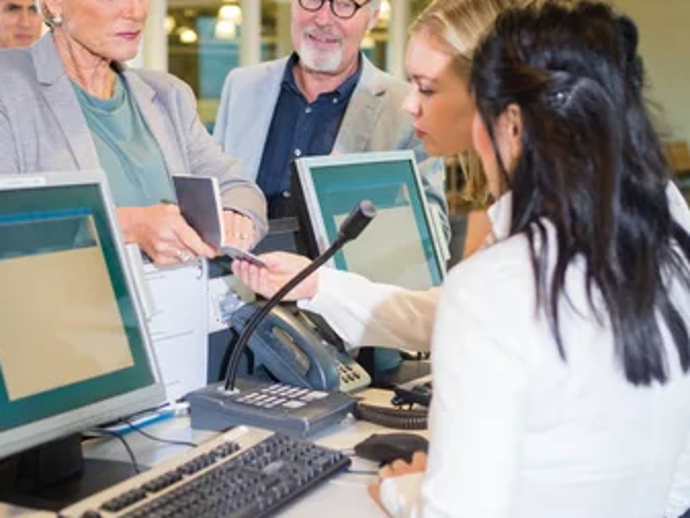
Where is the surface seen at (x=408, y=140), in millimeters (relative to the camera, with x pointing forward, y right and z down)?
(3068, 152, -285)

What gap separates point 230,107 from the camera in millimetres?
3295

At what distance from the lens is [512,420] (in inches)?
51.3

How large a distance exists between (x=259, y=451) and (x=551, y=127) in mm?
678

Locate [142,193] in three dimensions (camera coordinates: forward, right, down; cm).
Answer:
(237, -38, -12)

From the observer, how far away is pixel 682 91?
18186mm

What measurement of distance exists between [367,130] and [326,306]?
1.13m

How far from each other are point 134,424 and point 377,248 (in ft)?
2.04

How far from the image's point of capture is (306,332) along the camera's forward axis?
2254 mm

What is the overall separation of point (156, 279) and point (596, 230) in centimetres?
90

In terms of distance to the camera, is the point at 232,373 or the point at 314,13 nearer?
the point at 232,373

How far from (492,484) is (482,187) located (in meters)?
0.80

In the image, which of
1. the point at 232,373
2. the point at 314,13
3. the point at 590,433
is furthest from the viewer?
the point at 314,13

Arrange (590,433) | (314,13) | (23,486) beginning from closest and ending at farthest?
(590,433) < (23,486) < (314,13)

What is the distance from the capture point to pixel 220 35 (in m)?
9.70

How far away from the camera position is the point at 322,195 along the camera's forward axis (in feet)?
7.50

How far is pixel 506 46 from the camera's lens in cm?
142

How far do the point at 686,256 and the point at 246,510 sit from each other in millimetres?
611

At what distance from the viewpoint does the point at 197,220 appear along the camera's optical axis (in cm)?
205

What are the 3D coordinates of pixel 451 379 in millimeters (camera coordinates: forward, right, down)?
(1318, 110, 125)

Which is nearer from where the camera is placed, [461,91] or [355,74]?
[461,91]

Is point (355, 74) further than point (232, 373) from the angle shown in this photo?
Yes

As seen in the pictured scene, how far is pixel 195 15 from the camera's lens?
9.40 m
